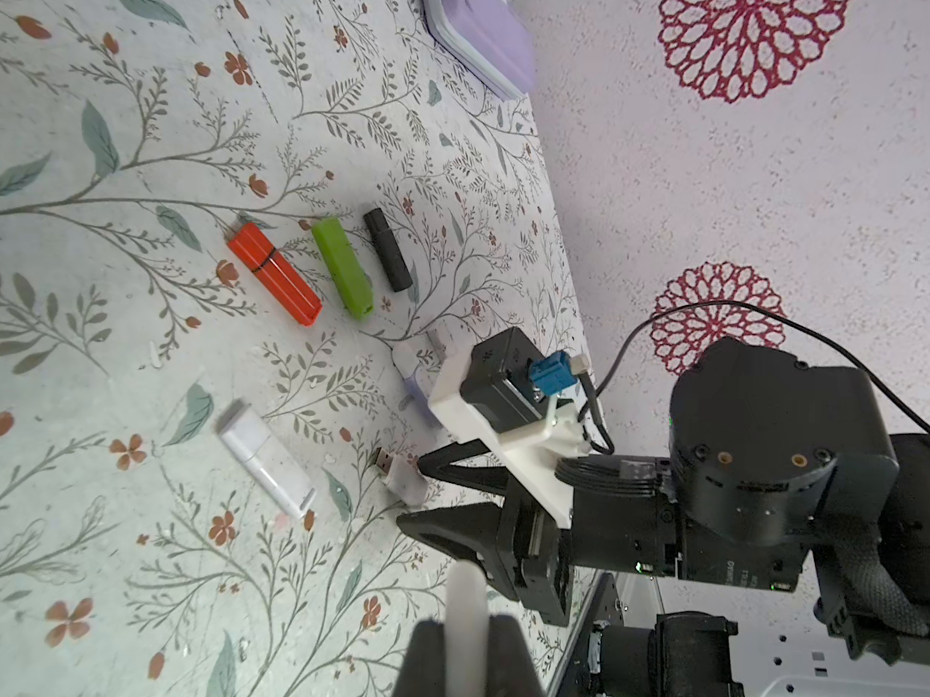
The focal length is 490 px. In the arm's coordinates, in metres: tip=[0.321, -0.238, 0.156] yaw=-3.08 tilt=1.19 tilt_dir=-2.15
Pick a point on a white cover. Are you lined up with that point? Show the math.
White cover: pixel (466, 613)
Where the gripper would land if lowered straight down: (127, 610)
Offset right in the picture ≈ -0.011 m (as if seen from straight overhead; perspective puts the point's pixel right of the landing spot)
Offset up in the picture ≈ 0.006 m
Picture right, in the arm's axes = (cos(yaw), sin(yaw)) = (cos(-3.08), sin(-3.08)) = (-0.998, -0.062)
Picture up, in the arm's axes = (-sin(yaw), cos(yaw)) = (0.062, -0.998)
Move = offset right * picture right + offset up * picture up = -0.011 * (-0.998, -0.062) + 0.006 * (0.062, -0.998) = (0.011, -0.005) m
New position = tip + move = (0.321, -0.238) + (0.011, -0.005) = (0.332, -0.243) m
Length of the move = sqrt(0.011^2 + (-0.005)^2) = 0.012 m
Lined up (within 0.02 m)? 0.012 < 0.02, so yes
